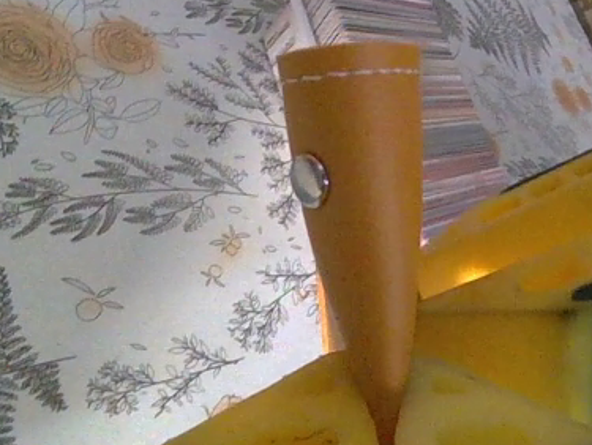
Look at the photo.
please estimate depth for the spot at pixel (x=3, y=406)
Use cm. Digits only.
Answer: 20.0
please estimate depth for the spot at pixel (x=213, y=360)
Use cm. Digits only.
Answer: 24.4
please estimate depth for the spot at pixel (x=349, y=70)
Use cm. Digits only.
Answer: 6.9
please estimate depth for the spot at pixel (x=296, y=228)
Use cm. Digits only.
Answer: 29.2
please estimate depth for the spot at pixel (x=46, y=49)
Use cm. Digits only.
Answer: 24.9
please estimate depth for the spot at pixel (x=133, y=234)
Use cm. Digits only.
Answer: 24.4
